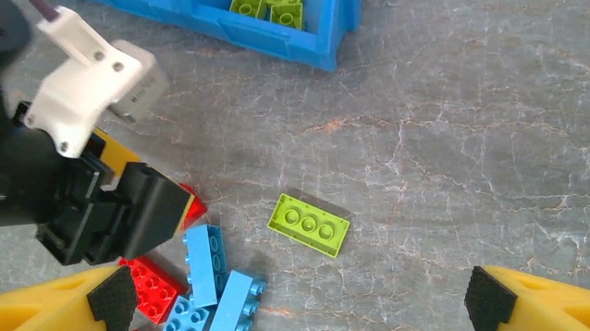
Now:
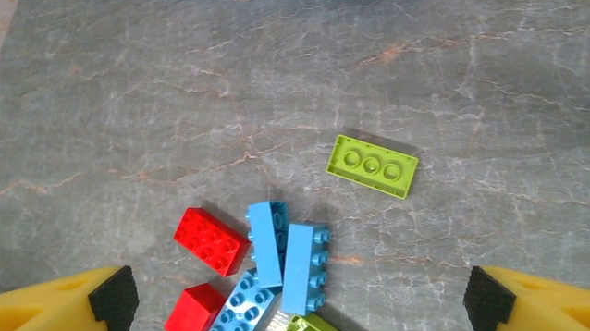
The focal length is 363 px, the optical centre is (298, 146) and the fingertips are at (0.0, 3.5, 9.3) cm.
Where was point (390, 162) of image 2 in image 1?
[326, 223]
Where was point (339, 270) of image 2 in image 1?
[271, 321]
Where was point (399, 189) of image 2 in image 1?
[332, 247]
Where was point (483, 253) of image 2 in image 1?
[398, 311]
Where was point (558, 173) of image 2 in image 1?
[460, 243]
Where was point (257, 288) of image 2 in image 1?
[185, 328]
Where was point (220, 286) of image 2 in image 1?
out of view
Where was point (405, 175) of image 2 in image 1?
[337, 235]
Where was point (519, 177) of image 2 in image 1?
[430, 245]
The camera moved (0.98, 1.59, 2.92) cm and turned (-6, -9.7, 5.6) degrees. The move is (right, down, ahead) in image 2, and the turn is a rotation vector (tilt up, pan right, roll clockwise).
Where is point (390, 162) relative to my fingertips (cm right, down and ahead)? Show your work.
Same point in image 1: (326, 223)
Lens distortion: small, but the point shifts too little to triangulate reliably
Depth by eye ≈ 27.3 cm
Right of the camera = (x - centre x) · depth / focal length = (390 - 298) · 27.3 / 363 = 6.9 cm
Down from the camera = (y - centre y) · depth / focal length = (162 - 146) · 27.3 / 363 = 1.2 cm
Offset = (right, down, depth) - fingertips = (6.9, 1.2, 27.3) - (0.0, 3.5, 9.3) = (6.9, -2.3, 18.0) cm
Between the fingers? no
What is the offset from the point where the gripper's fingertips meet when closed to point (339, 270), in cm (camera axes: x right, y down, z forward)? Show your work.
Same point in image 1: (271, 321)
Lens distortion: small
Without the rotation = (271, 321) rotated by (6, 9.7, -5.6) degrees = (347, 276)
Disparity in x = 347 - 339 = 8 px, too small to triangulate
Depth by eye ≈ 28.2 cm
Right of the camera = (x - centre x) · depth / focal length = (339 - 298) · 28.2 / 363 = 3.2 cm
Down from the camera = (y - centre y) · depth / focal length = (270 - 146) · 28.2 / 363 = 9.6 cm
Offset = (right, down, depth) - fingertips = (3.2, 9.6, 28.2) - (0.0, 3.5, 9.3) = (3.2, 6.1, 18.9) cm
Between the fingers? no
